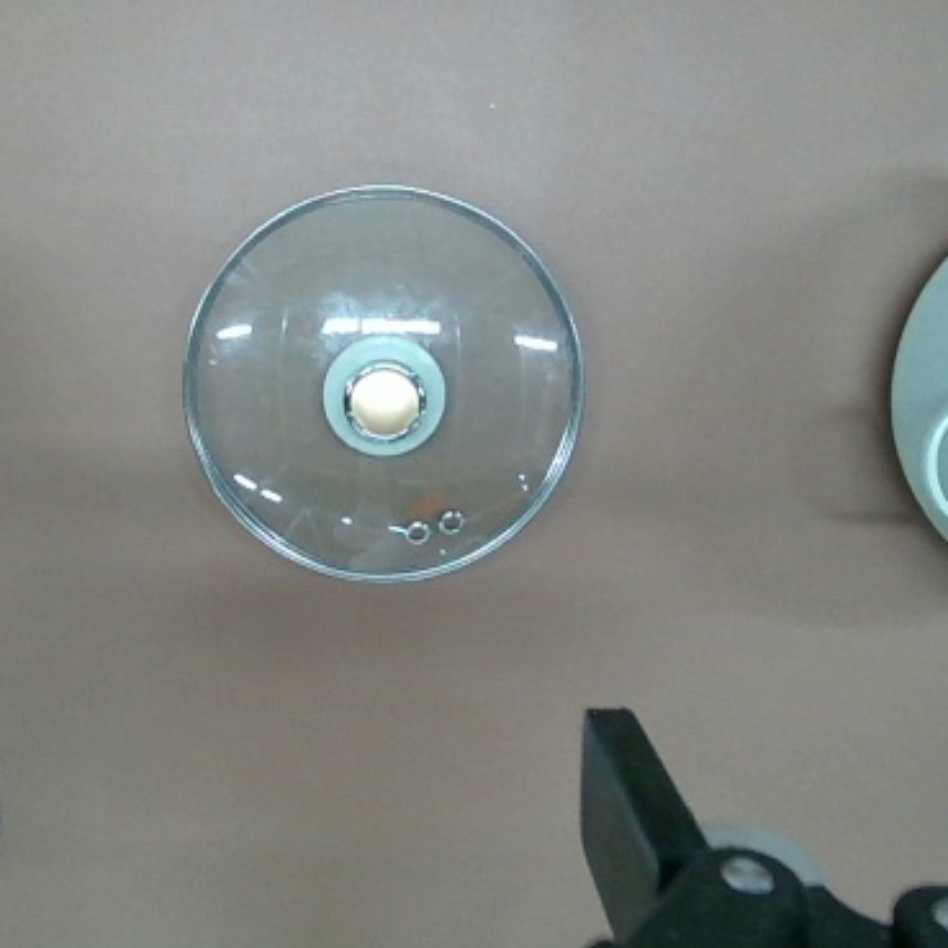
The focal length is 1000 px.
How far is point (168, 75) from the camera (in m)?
0.589
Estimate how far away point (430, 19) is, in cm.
58.3
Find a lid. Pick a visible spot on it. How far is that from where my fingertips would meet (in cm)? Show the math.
Where the fingertips would meet: pixel (292, 732), depth ≈ 16.4 cm
Lid: pixel (384, 350), depth ≈ 57.4 cm
Ahead = object depth − fingertip depth = 57.4 − 16.4 = 41.0 cm
Right of the fingertips ≈ 2.7 cm
Down from the fingertips ≈ -6.5 cm
Total distance = √(ahead² + right² + down²) = √(41.0² + 2.7² + (-6.5)²) = 41.6 cm
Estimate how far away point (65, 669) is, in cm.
62.1
